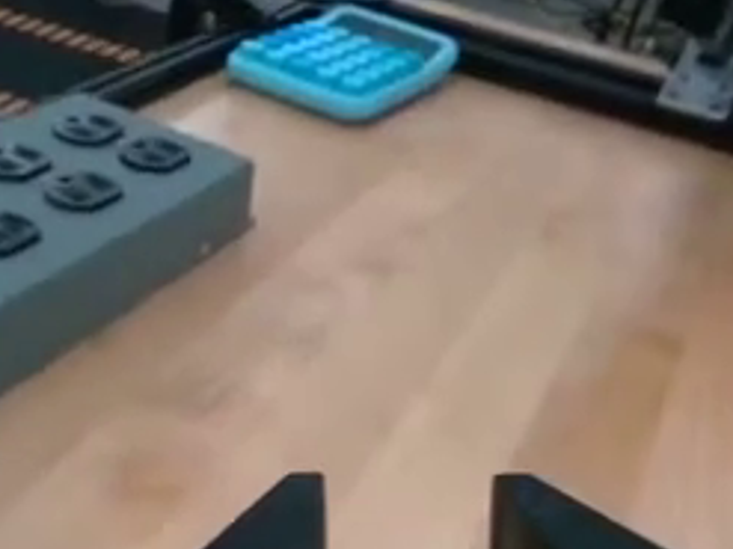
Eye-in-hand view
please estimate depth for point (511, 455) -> 36.8 cm
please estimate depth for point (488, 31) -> 80.7 cm
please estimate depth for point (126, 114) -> 48.5 cm
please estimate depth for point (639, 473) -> 37.2 cm
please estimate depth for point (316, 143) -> 59.5 cm
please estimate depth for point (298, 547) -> 8.3 cm
